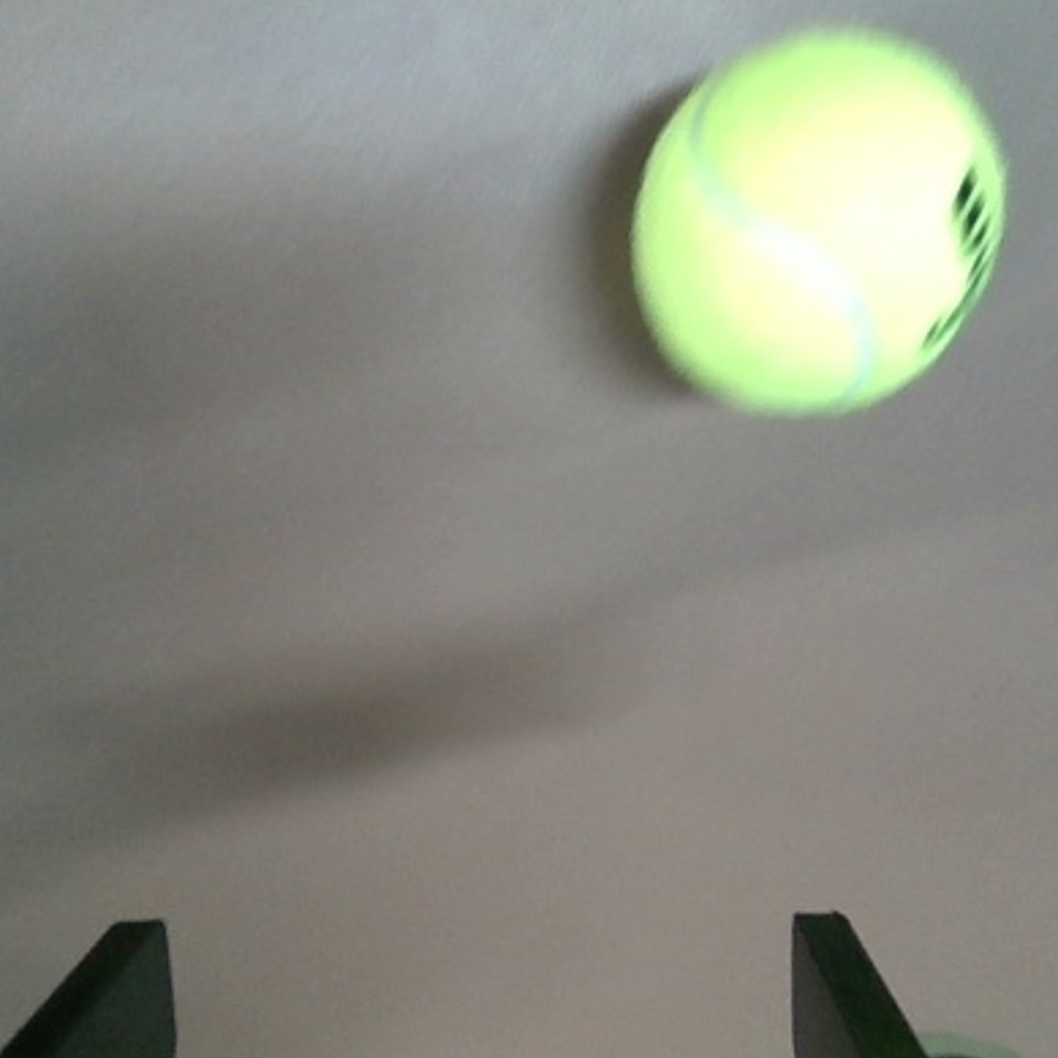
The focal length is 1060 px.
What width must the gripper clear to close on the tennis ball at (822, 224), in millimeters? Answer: About 65 mm.
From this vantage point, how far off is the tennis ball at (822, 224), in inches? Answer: About 6.9 in.
